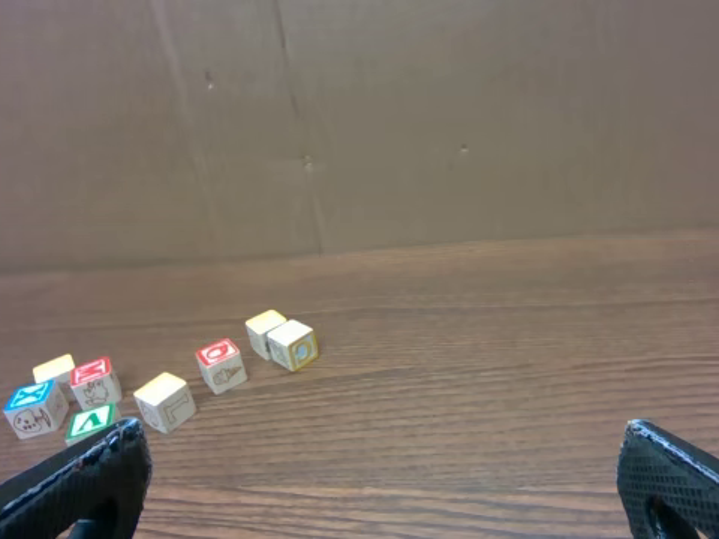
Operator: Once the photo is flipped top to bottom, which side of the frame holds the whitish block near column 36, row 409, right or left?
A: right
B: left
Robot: B
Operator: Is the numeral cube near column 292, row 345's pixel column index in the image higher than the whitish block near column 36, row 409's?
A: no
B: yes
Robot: B
